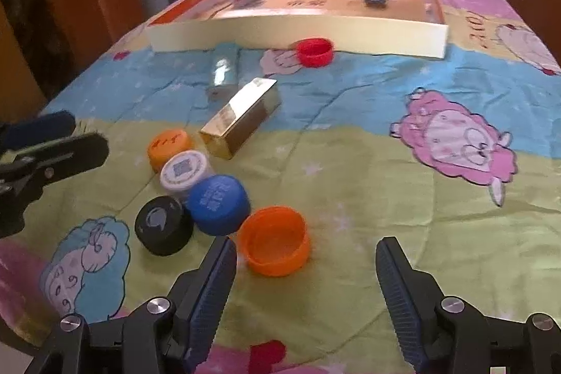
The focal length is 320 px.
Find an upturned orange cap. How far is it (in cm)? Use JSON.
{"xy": [275, 241], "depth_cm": 13.8}
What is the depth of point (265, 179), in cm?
16.7
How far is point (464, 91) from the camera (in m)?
0.207
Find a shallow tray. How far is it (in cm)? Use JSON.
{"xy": [294, 33], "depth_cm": 25.7}
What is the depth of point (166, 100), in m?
0.237
